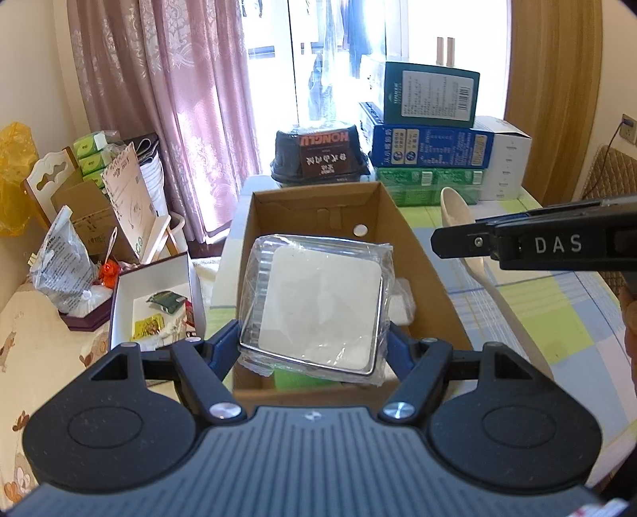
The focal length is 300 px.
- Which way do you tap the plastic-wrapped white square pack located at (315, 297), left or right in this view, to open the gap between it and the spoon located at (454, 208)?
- left
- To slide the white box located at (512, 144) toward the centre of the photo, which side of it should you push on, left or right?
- right
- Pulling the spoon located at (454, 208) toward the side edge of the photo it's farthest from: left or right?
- left
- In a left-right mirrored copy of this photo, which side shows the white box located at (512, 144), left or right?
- left
